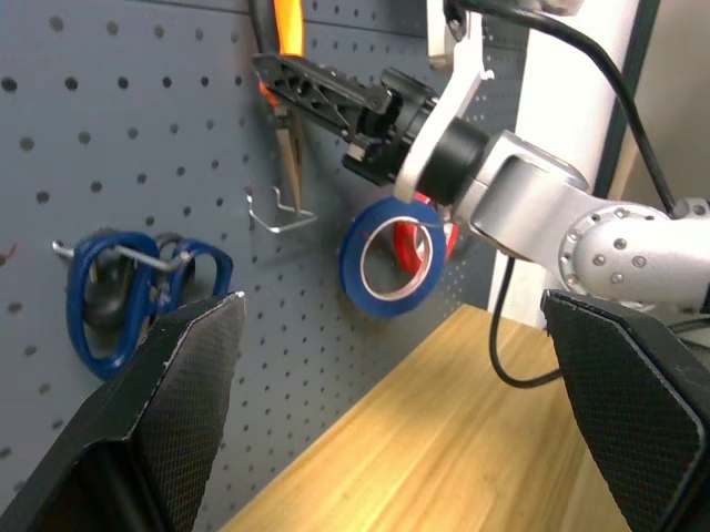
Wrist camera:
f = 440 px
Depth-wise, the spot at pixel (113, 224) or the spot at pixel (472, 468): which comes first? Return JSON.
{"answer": "spot at pixel (113, 224)"}
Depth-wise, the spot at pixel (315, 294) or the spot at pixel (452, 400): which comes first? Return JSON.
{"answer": "spot at pixel (315, 294)"}
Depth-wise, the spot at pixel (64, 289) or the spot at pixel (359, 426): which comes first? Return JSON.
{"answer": "spot at pixel (64, 289)"}
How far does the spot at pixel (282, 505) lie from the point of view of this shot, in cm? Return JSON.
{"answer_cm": 38.6}
